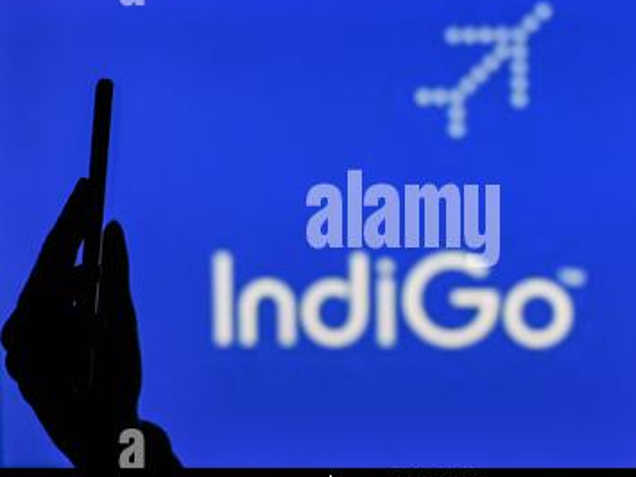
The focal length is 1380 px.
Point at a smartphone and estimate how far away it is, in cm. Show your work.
Position in the image: (97, 187)
Endpoints: (92, 312), (104, 79)
Size in pixels = sqrt((104 - 92)**2 + (312 - 79)**2) = 233 px
Real size ~ 12.5 cm
Depth = focal length * real size / size in pixels = 1380 * 12.5 / 233 = 74.0 cm
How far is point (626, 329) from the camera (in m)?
0.744
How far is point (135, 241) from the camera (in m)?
0.749
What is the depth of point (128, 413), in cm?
74.7
